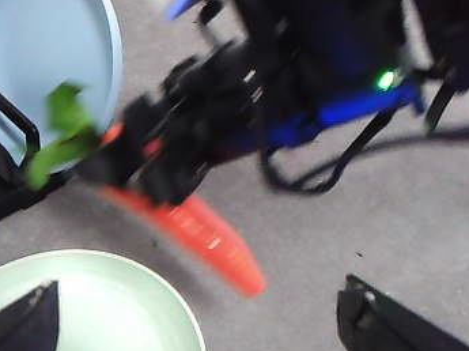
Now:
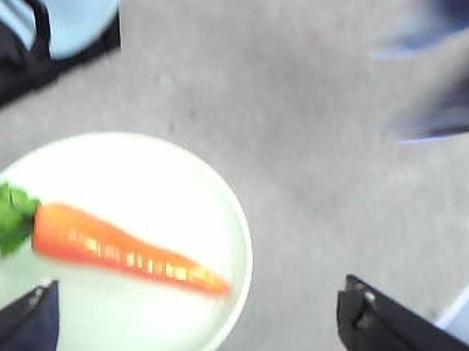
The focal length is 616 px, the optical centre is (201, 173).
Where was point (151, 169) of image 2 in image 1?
[134, 287]
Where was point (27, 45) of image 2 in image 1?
[18, 164]
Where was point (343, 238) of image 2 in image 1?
out of view
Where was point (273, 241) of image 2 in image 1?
out of view
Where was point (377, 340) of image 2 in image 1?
on the gripper
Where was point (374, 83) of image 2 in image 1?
[349, 201]
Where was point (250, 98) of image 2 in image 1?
[231, 215]
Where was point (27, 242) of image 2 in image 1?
out of view
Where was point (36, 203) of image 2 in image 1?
hidden
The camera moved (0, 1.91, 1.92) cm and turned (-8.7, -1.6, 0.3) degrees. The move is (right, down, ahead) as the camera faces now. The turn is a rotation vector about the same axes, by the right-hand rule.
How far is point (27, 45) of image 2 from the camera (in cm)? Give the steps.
In image 1: (18, 164)
Lens distortion: small
Corrected for the turn = (18, 164) rotated by (8.7, 1.6, -0.3) degrees = (34, 71)
Parallax in y = 71 - 45 = 26 px
Pixels from centre = 71 - 173 = -102 px
Depth = (focal length * move down - pixels from centre * move ahead) / parallax = (616 * 1.91 - (-102) * 1.92) / 26 = (1176.56 - (-195.84)) / 26 = 1372.4 / 26 = 52.8 cm
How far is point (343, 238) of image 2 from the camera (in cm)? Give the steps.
In image 1: out of view, so can't triangulate
Depth ≈ 46.8 cm
